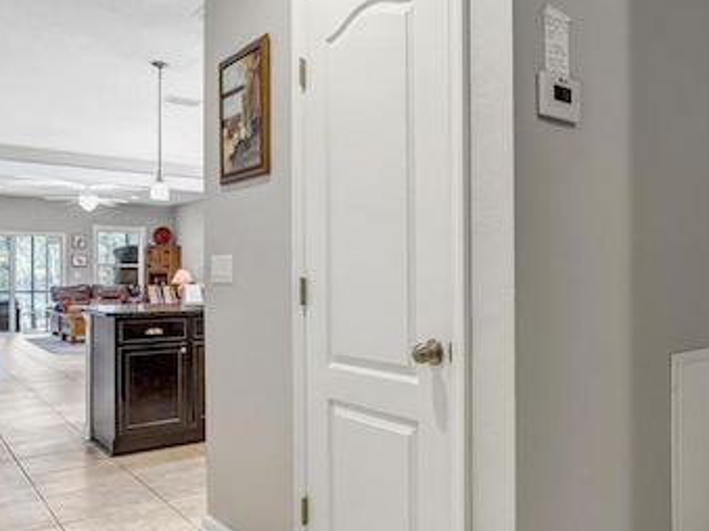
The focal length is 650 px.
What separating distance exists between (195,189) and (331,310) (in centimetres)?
932

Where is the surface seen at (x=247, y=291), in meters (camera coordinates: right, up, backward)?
(-0.40, -0.10, -2.61)

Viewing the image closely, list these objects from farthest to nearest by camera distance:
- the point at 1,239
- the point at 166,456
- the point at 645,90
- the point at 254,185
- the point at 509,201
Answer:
the point at 1,239 > the point at 166,456 > the point at 254,185 > the point at 645,90 > the point at 509,201

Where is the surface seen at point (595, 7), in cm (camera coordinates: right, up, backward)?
(62, 67, -163)

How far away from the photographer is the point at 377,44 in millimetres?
1881

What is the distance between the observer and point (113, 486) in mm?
3728

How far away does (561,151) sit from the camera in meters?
1.53

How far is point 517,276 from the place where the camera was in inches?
56.6

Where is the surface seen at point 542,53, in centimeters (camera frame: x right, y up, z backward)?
(44, 50, -149)

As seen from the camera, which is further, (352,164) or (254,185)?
(254,185)

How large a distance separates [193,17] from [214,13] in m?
1.75

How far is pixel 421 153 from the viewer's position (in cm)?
171

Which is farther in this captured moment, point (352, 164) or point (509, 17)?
point (352, 164)

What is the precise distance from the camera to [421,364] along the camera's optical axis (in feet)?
5.54

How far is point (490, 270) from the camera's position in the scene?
4.88 ft

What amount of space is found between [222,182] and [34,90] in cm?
436

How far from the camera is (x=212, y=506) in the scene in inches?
115

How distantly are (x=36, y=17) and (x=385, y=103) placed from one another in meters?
3.61

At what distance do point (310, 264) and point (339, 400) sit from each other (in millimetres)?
455

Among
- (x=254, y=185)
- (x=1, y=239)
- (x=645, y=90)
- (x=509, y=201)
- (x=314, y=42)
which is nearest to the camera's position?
(x=509, y=201)

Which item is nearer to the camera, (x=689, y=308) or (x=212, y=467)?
(x=689, y=308)

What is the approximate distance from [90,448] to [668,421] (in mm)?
3925

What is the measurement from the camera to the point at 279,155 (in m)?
2.40
